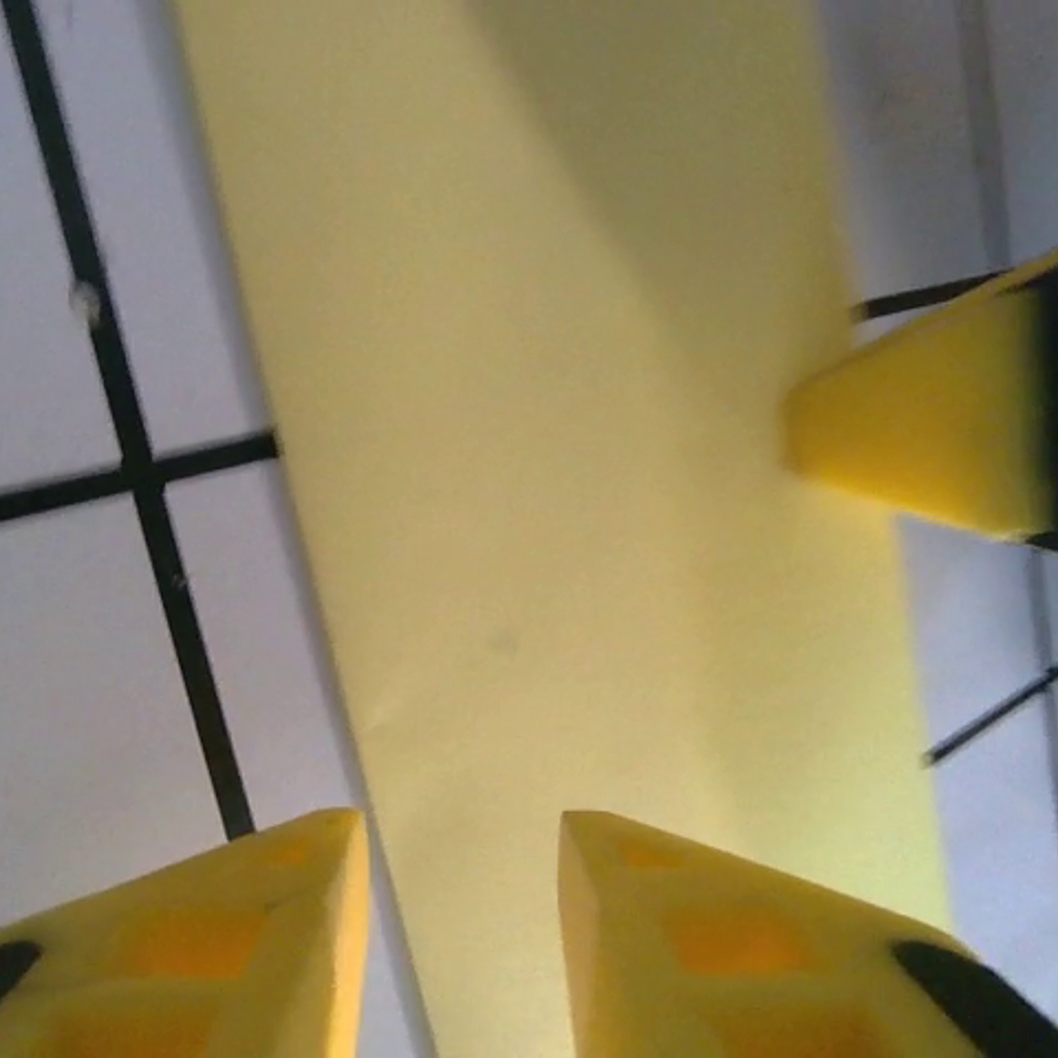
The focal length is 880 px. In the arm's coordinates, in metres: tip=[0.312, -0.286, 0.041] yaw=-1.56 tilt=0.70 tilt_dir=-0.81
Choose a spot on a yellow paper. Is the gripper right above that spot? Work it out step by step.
Yellow paper: at (532, 225)
Where the gripper would land: (335, 778)
Gap right in the image: about 0.032 m
Gap up in the image: about 0.082 m
Image right, in the arm's axes = (cos(yaw), sin(yaw)) = (cos(-1.56), sin(-1.56)) = (0.011, -1.000)
Image up, in the arm's axes = (-sin(yaw), cos(yaw)) = (1.000, 0.011)
Move = gap right * image right + gap up * image up = 0.032 * (0.011, -1.000) + 0.082 * (1.000, 0.011) = (0.082, -0.031) m
Goal = tip + move = (0.312, -0.286) + (0.082, -0.031) = (0.394, -0.317) m
Distance to move = sqrt(0.082^2 + (-0.031)^2) = 0.088 m
Lined up (within 0.02 m)? 0.088 >= 0.02, so no
